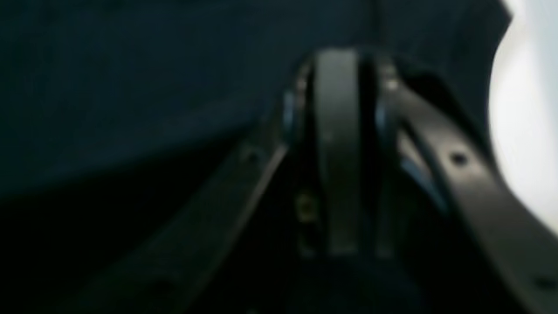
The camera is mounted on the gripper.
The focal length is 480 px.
[request] whether the spot at pixel column 237, row 179 is farther from the viewer than the spot at pixel column 108, row 44
Answer yes or no.
[reply] no
[request] What's the depth of the cloth @ column 61, row 21 in this frame?
[reply] The camera is 273 mm from the cloth @ column 61, row 21.
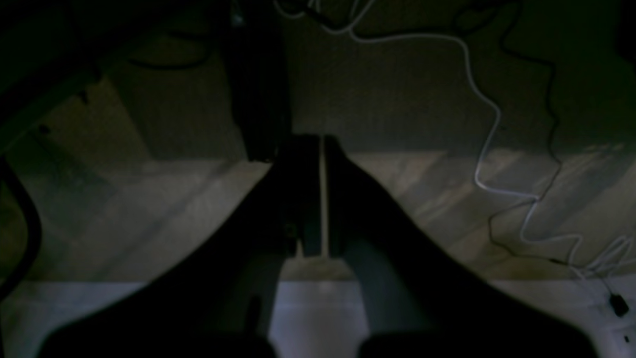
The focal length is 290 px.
[request] What's the depth of the spot at pixel column 572, row 233 in this frame?
[reply] The camera is 960 mm from the spot at pixel column 572, row 233.
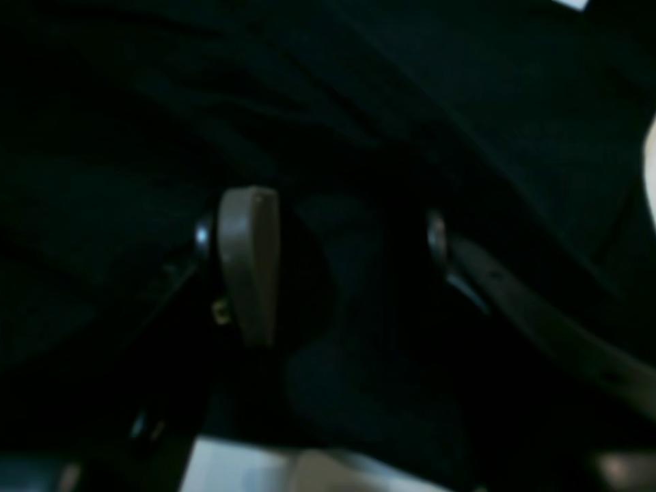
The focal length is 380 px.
[request] What's the depth of the spot at pixel column 639, row 317 in this frame?
[reply] The camera is 115 mm from the spot at pixel column 639, row 317.
